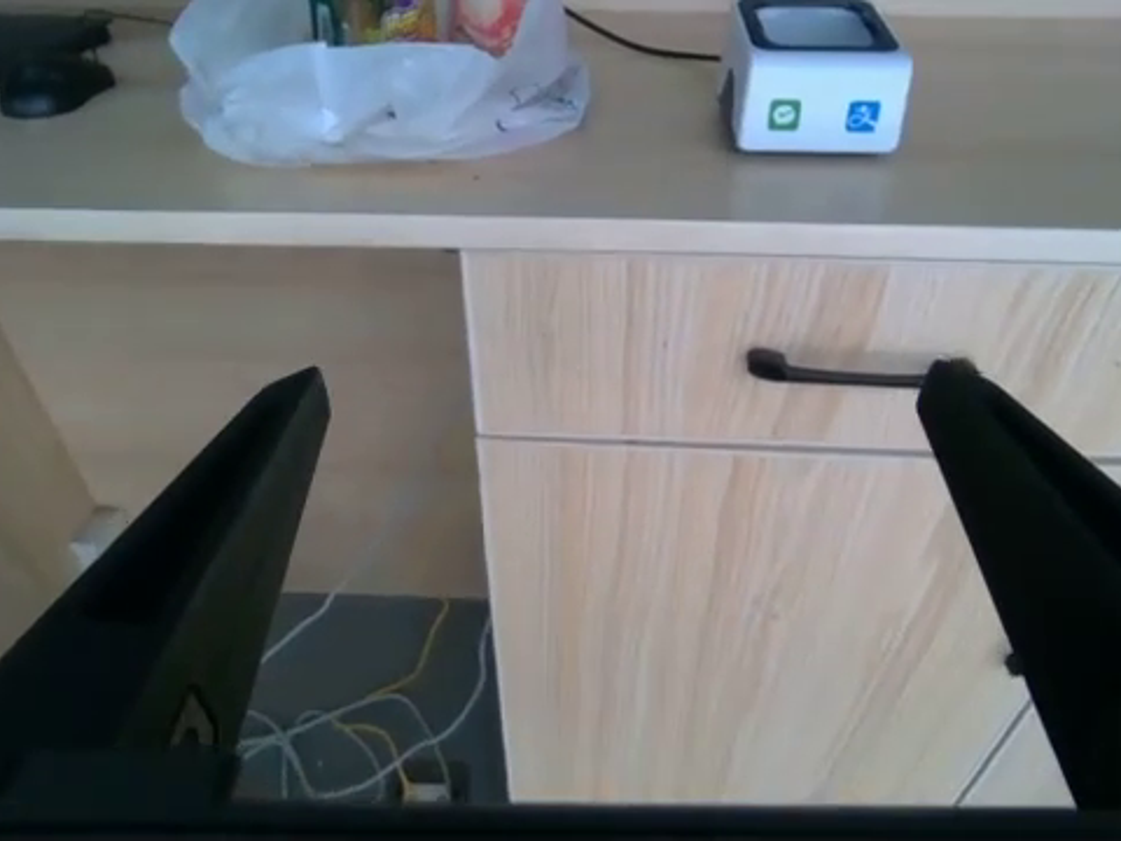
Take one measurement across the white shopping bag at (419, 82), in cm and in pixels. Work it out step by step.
Actual span ≈ 24.0 cm
Opposite edges: (188, 82), (587, 82)
Span in the image = 587 − 188 = 399 px
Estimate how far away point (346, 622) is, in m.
1.275
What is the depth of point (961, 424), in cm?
11.2
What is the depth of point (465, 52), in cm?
36.9
